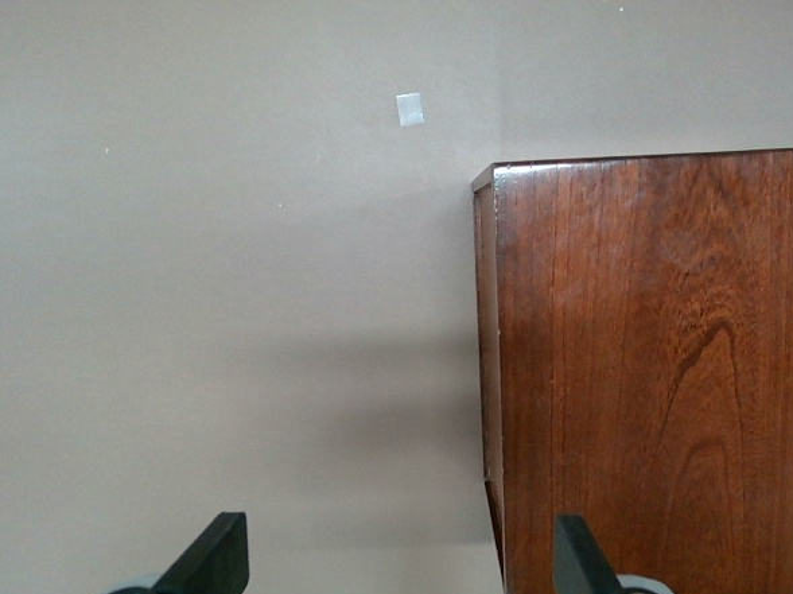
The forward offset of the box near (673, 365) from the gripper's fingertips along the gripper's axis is 20.7 cm.
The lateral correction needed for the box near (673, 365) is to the right.
